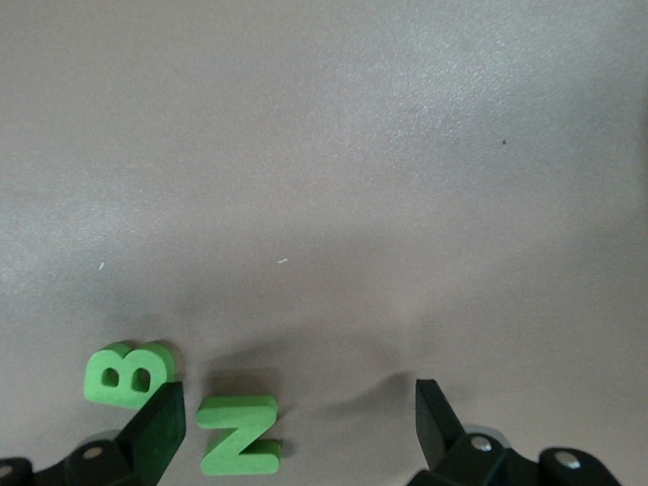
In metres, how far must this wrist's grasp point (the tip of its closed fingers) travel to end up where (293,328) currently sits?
0.028

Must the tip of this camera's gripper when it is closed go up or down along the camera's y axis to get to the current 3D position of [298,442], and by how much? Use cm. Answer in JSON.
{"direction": "down", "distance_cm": 2.3}

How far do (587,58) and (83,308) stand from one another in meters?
0.214

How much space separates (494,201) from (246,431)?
0.131m

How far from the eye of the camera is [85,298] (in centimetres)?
15.4

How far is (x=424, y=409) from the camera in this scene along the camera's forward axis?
5.20 inches

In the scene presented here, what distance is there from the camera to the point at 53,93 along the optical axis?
0.470ft

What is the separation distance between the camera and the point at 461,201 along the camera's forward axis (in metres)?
0.149

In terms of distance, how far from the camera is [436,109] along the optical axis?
14.5cm

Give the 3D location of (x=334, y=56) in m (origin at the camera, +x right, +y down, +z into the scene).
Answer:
(0.003, -0.069, 0.142)

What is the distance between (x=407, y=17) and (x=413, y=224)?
7.5 centimetres

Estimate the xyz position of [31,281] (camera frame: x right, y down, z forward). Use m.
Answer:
(-0.116, 0.015, 0.153)

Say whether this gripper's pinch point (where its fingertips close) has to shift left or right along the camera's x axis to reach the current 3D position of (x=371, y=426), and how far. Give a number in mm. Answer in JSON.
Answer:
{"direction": "right", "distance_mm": 29}

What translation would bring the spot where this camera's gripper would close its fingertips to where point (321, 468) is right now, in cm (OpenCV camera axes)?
(0.9, 3.5, 0.0)

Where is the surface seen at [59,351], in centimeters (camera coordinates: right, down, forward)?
(-10.8, 4.3, 15.7)

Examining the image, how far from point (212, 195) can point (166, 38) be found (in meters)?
0.059

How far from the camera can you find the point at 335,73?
5.62 inches

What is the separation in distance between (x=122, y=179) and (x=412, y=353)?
13.2 centimetres

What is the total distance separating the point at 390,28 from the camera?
14.1 centimetres

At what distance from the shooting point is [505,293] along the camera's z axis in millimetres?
154

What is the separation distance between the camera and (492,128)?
146 millimetres

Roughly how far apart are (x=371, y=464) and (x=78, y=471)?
0.111 meters
